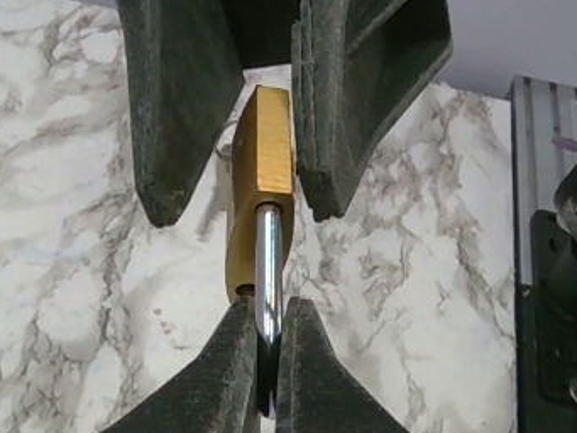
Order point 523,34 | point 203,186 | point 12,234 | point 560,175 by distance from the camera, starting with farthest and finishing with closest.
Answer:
point 523,34 > point 560,175 > point 203,186 > point 12,234

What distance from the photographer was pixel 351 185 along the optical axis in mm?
157

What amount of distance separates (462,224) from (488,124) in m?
0.156

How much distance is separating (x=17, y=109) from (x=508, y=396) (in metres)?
0.493

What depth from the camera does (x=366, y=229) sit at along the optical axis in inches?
24.91

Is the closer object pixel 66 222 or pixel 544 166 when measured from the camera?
pixel 66 222

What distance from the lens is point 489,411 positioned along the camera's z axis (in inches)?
20.65

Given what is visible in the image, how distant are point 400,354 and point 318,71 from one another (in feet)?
1.403

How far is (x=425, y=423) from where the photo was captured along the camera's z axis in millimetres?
511

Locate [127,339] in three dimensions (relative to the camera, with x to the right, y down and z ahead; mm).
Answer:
(-114, 88, 528)

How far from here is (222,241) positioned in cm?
60.3

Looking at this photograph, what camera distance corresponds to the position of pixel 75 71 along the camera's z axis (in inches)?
28.65

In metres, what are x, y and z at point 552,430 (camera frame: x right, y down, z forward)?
(0.189, 0.153, 0.516)

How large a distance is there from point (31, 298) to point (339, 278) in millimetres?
235

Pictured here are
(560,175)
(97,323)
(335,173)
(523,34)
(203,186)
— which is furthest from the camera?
(523,34)

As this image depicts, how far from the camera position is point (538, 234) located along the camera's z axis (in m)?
0.645

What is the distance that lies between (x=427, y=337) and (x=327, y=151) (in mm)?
441

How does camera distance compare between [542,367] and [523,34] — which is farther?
[523,34]

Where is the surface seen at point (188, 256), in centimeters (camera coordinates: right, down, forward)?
(-7.9, 3.2, 58.7)

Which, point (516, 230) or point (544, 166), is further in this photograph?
point (544, 166)

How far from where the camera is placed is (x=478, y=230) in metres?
0.648

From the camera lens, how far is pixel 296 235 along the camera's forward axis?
617 millimetres

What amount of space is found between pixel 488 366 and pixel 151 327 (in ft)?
0.832
